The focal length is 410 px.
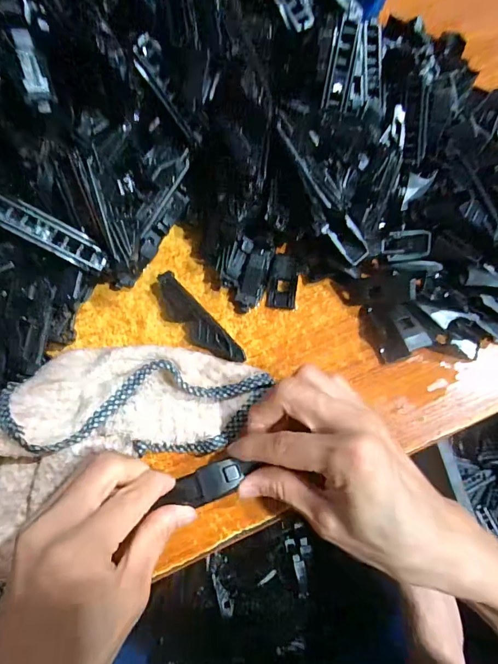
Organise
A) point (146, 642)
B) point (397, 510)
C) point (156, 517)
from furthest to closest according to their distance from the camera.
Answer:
point (146, 642) > point (156, 517) > point (397, 510)

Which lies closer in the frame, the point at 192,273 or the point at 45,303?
the point at 45,303

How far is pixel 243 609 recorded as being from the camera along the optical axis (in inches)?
24.27

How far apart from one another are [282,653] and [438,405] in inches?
20.58

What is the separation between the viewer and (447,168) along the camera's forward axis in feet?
0.935

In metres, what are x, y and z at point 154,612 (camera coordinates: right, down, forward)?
(-0.141, 0.415, 0.613)

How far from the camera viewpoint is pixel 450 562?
20.2 centimetres

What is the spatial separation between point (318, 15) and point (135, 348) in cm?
24.0

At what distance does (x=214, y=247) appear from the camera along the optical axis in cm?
29.1

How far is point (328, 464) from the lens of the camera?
196mm

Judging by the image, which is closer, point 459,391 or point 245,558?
point 459,391

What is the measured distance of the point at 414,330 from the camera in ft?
0.870

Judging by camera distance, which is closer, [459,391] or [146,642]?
[459,391]

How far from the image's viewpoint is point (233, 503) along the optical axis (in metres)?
0.249

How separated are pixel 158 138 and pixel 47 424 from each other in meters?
0.194

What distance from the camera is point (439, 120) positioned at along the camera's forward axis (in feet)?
0.982

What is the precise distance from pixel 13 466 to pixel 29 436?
1.8 centimetres

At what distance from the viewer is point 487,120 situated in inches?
12.27

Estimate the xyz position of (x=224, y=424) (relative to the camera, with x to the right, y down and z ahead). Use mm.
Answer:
(-16, 58, 262)

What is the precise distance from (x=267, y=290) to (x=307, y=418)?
107 mm

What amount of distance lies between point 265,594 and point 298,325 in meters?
0.521

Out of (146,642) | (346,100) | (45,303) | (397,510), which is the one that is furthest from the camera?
(146,642)

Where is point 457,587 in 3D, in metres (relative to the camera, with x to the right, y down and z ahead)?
(0.102, 0.124, 0.202)
